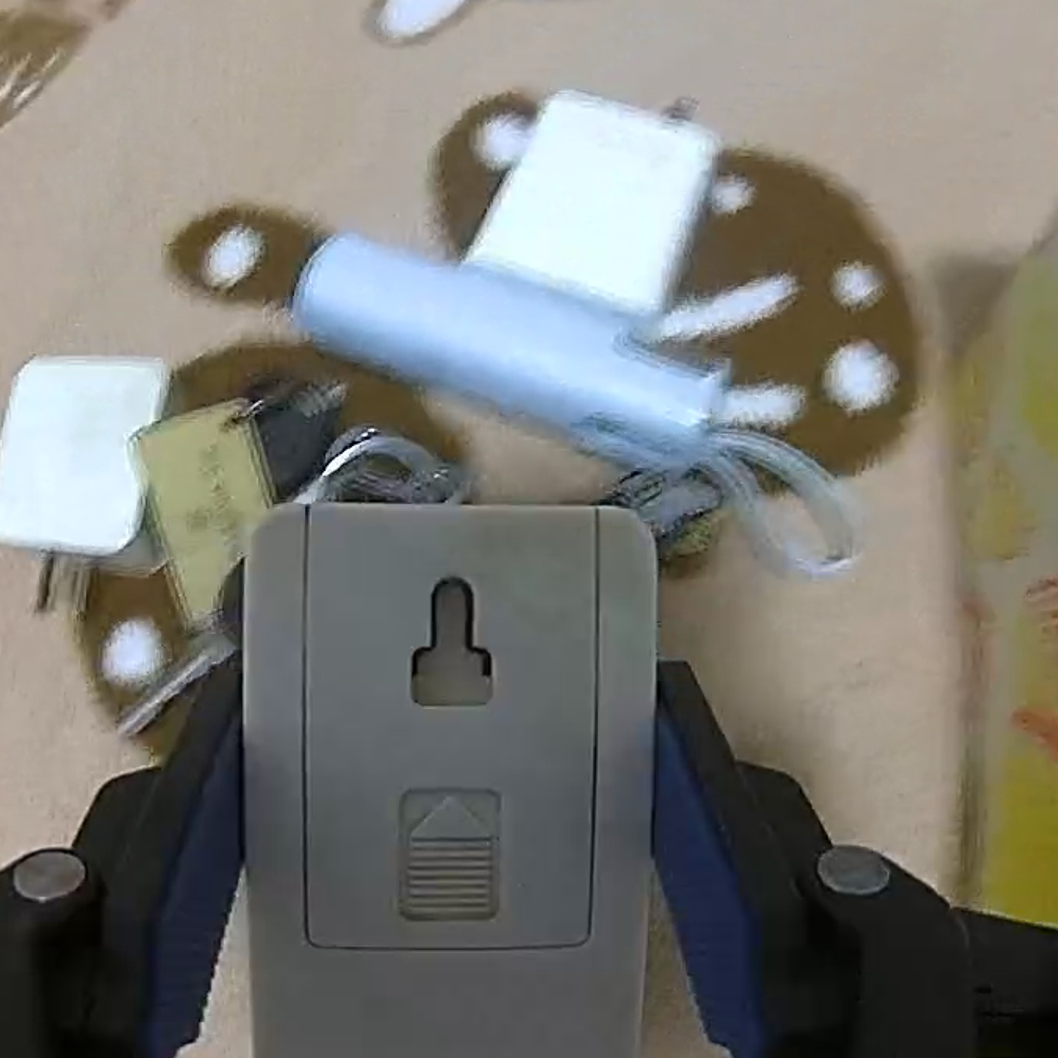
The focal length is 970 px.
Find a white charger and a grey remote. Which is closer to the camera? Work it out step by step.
White charger: at (601, 188), depth ~ 25.0 cm
Grey remote: at (448, 827), depth ~ 10.3 cm
Compare the depths: 10.3 < 25.0
Closer: grey remote
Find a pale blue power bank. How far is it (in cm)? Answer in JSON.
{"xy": [495, 335], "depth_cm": 23.7}
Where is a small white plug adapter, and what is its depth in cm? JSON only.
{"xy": [66, 473], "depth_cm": 23.1}
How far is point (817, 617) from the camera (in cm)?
22.0
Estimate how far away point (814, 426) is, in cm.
24.2
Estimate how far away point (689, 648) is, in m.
0.22
